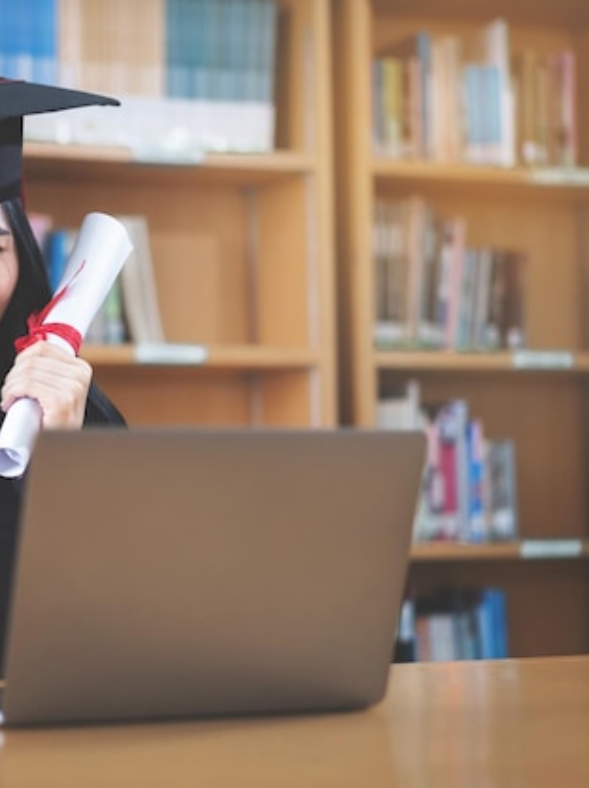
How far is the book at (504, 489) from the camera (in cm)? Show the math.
Edges: (501, 439), (504, 540)
Real size ≈ 23.0 cm
Size in pixels = √((504 - 501)² + (540 - 439)²) = 101 px
Focal length ≈ 1690 px
Distance = focal length · real size / size in pixels = 1690 · 23.0 / 101 = 384.9 cm
